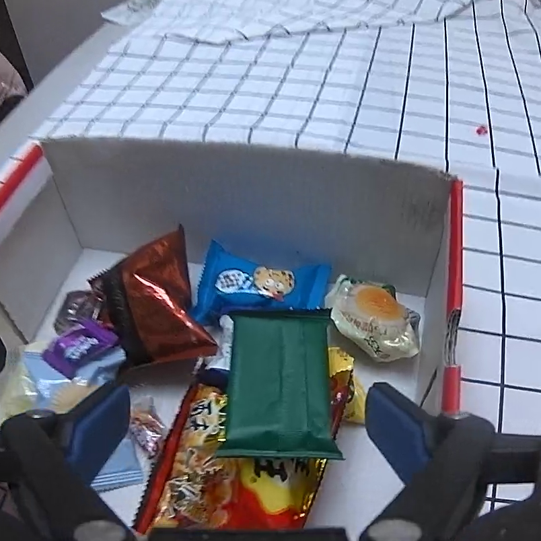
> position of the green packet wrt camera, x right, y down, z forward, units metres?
[0.014, 0.050, 0.227]
